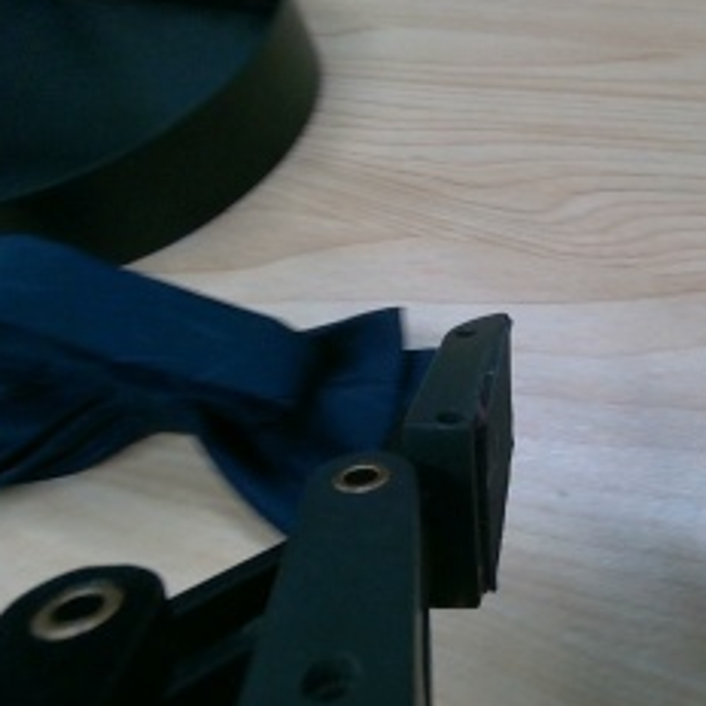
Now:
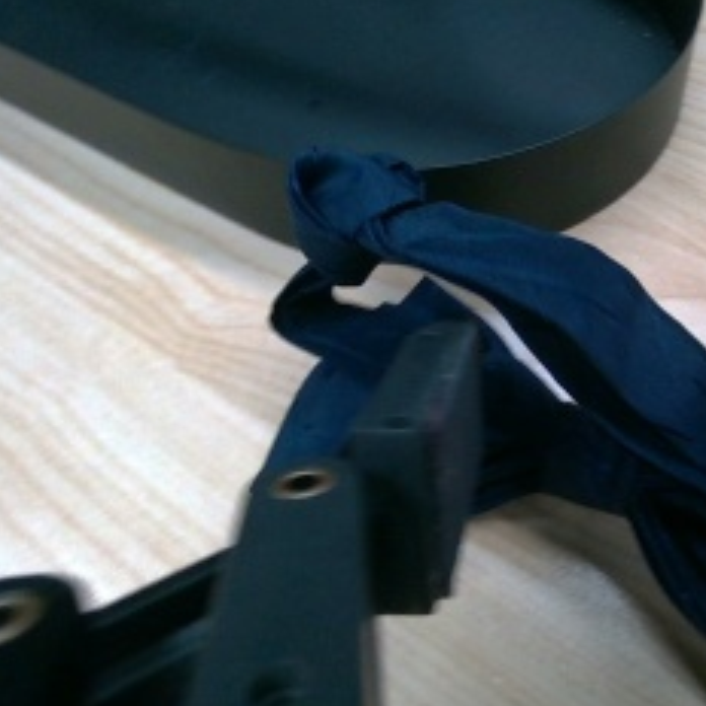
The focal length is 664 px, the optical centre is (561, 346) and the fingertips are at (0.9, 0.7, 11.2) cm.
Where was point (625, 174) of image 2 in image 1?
[253, 166]
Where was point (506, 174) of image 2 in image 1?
[104, 185]
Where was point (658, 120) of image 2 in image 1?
[275, 112]
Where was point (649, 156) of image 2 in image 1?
[279, 146]
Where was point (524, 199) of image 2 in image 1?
[140, 203]
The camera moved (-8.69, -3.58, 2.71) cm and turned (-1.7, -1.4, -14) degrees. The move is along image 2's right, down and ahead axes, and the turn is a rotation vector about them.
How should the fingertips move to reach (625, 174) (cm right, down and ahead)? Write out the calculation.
Same point in image 1: (253, 166)
Lens distortion: small
With the camera's turn undone = (253, 166) rotated by (1.7, 1.4, 14) degrees = (324, 79)
Disparity in x = 324 - 625 = -301 px
Pixels from centre = 324 - 561 = -237 px
Depth = (focal length · move right - pixels from centre · move ahead) / disparity = (664 · (-8.69) - (-237) · 2.71) / (-301) = (-5770.16 - (-642.27)) / (-301) = -5127.89 / (-301) = 17.0 cm
Right of the camera = (x - centre x) · depth / focal length = (625 - 561) · 17.0 / 664 = 1.6 cm
Down from the camera = (y - centre y) · depth / focal length = (174 - 346) · 17.0 / 664 = -4.4 cm
From the fingertips = (right, down, depth) - fingertips = (1.6, -4.4, 17.0) - (0.9, 0.7, 11.2) = (0.7, -5.1, 5.8) cm
Between the fingers? no
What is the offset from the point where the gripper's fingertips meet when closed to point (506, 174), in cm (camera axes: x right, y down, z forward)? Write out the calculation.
Same point in image 1: (104, 185)
Lens distortion: small
With the camera's turn undone = (104, 185) rotated by (1.7, 1.4, 14) degrees = (177, 63)
Disparity in x = 177 - 506 = -329 px
Pixels from centre = 177 - 561 = -384 px
Depth = (focal length · move right - pixels from centre · move ahead) / disparity = (664 · (-8.69) - (-384) · 2.71) / (-329) = (-5770.16 - (-1040.64)) / (-329) = -4729.52 / (-329) = 14.4 cm
Right of the camera = (x - centre x) · depth / focal length = (506 - 561) · 14.4 / 664 = -1.2 cm
Down from the camera = (y - centre y) · depth / focal length = (174 - 346) · 14.4 / 664 = -3.7 cm
From the fingertips = (right, down, depth) - fingertips = (-1.2, -3.7, 14.4) - (0.9, 0.7, 11.2) = (-2.1, -4.4, 3.2) cm
Between the fingers? no
